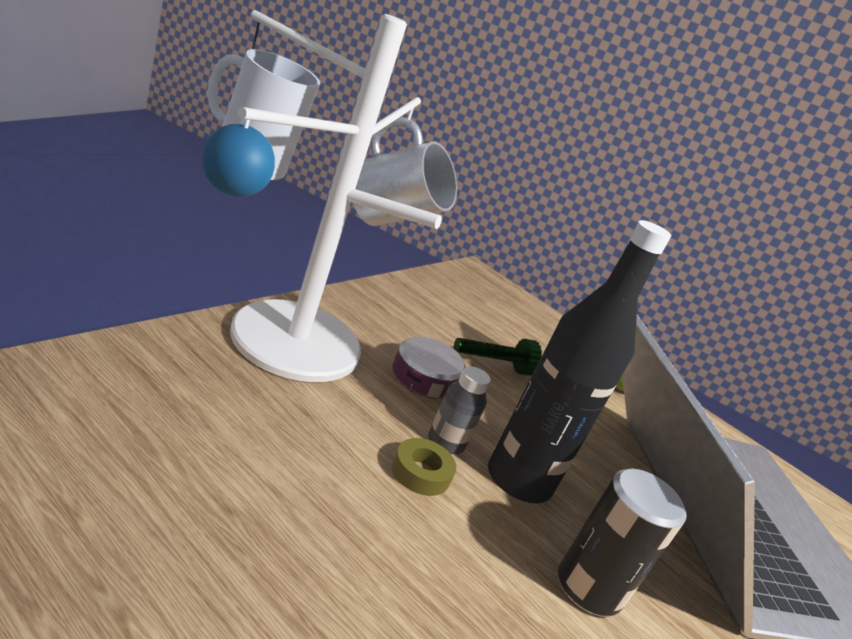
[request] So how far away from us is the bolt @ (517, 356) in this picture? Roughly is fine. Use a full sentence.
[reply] Along the camera's viewing axis, the bolt @ (517, 356) is 0.94 m out.
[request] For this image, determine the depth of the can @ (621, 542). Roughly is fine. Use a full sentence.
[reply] The z-distance from the camera to the can @ (621, 542) is 0.59 m.
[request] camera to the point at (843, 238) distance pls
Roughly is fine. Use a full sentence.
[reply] In camera coordinates, the point at (843, 238) has a depth of 2.95 m.
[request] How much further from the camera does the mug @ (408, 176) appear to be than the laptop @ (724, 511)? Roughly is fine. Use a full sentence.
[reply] Taking the laptop @ (724, 511) as the reference, the mug @ (408, 176) is farther away by 0.14 m.
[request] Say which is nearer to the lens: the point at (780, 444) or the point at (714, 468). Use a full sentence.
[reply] Of the two, the point at (780, 444) and the point at (714, 468), the one nearest the camera is the point at (714, 468).
